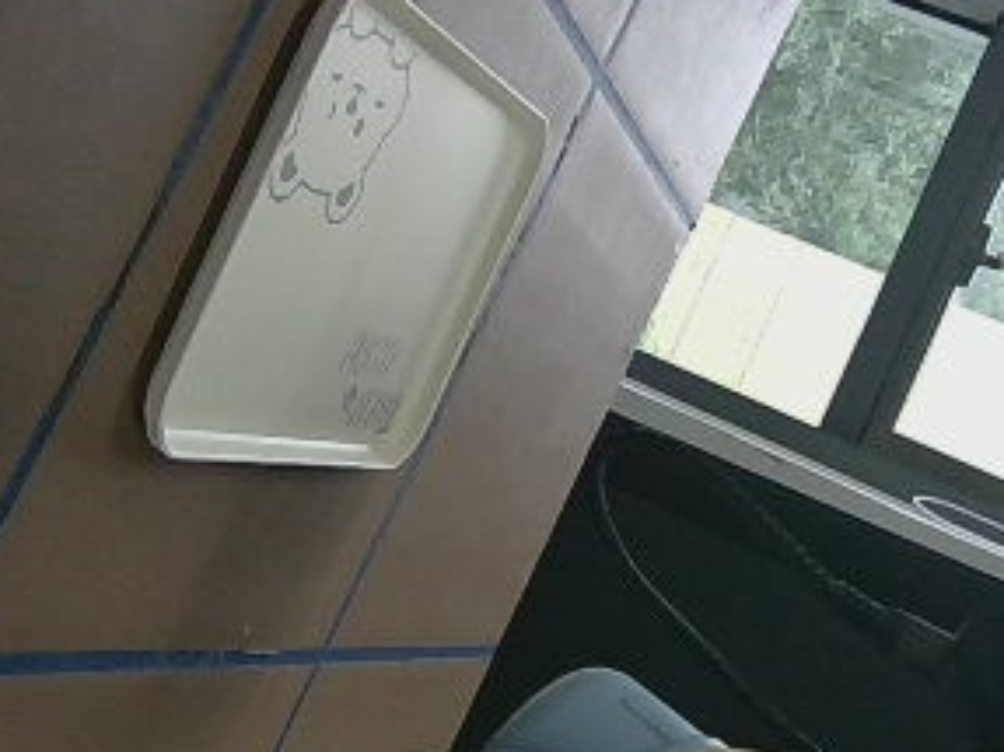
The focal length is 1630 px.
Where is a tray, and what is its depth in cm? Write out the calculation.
Position in the image: (344, 285)
Opposite edges: (263, 460), (453, 39)
Size in pixels = √((453 − 263)² + (460 − 39)²) = 462 px
Physical size ≈ 22.3 cm
Distance from the camera = focal length × physical size / size in pixels = 1630 × 22.3 / 462 = 78.7 cm
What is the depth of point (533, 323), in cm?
110.4
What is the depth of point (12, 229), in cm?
54.1
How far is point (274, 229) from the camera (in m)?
0.706
